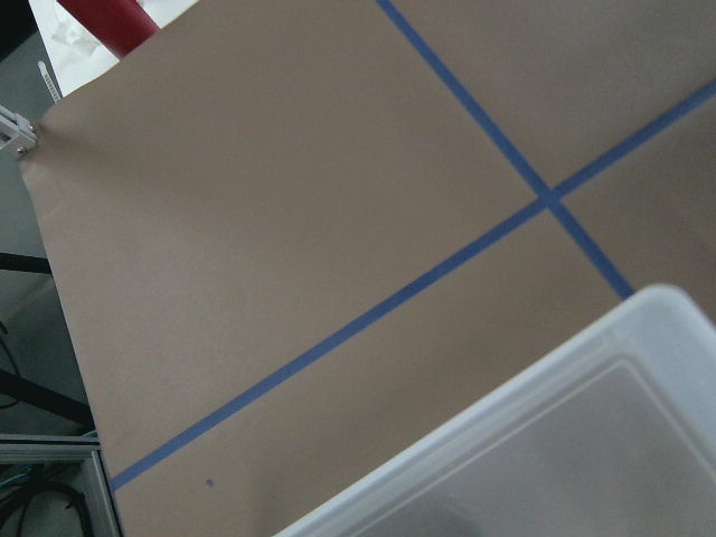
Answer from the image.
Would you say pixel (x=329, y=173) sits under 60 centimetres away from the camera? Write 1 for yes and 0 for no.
1
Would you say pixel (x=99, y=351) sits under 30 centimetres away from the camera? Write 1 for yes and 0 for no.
0
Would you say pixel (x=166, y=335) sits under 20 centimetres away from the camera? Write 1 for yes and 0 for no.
0
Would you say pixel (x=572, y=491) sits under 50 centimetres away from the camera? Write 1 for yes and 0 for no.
1
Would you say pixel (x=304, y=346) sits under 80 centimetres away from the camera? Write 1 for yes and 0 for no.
1
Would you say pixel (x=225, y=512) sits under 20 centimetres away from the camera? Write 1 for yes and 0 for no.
0
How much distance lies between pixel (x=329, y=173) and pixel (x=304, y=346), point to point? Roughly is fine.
15 centimetres.
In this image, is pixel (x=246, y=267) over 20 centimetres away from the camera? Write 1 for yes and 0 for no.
1
